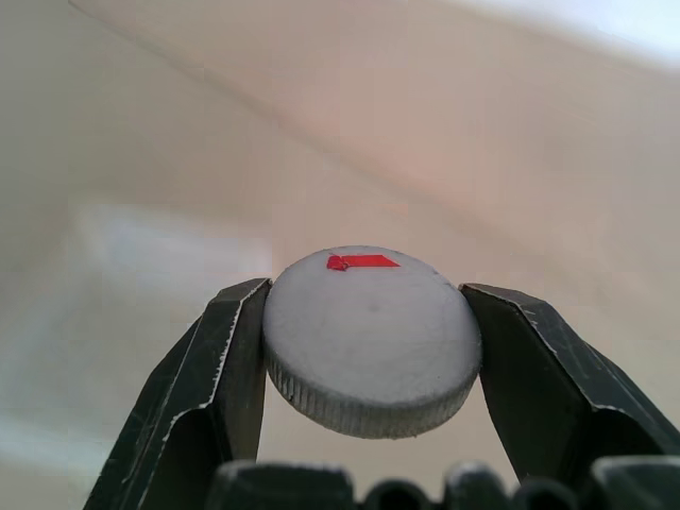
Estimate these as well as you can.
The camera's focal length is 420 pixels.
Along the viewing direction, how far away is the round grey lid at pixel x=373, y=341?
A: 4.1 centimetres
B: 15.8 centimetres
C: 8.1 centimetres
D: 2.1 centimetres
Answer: C
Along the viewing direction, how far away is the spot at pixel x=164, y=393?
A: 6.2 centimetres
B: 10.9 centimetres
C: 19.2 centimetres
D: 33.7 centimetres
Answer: A
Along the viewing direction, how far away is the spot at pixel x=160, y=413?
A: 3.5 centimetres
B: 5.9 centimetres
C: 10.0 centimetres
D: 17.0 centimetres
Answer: B
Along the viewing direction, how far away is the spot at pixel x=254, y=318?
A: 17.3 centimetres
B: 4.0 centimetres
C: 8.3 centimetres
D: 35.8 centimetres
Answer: C
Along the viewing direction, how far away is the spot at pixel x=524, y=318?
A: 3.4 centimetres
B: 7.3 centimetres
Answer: B
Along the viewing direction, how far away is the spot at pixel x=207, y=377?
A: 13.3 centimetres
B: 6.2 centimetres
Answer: B
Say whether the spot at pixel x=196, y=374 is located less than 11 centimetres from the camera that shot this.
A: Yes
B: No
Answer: A
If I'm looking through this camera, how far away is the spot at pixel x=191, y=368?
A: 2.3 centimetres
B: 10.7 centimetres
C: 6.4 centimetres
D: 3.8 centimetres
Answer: C
